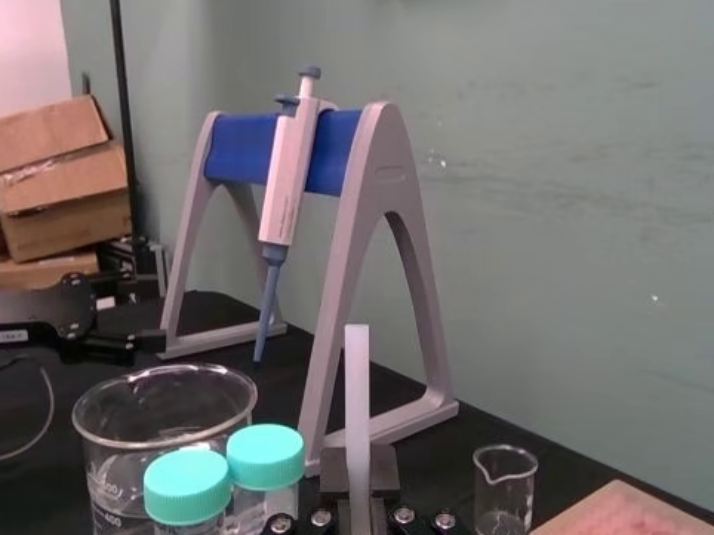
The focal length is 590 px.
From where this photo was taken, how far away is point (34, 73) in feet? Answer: Approximately 7.5 ft.
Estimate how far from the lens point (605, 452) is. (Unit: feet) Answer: Approximately 2.5 ft.
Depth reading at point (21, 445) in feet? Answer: Approximately 1.6 ft.
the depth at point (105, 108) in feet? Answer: Approximately 6.7 ft.
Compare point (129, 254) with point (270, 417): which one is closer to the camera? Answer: Point (270, 417).
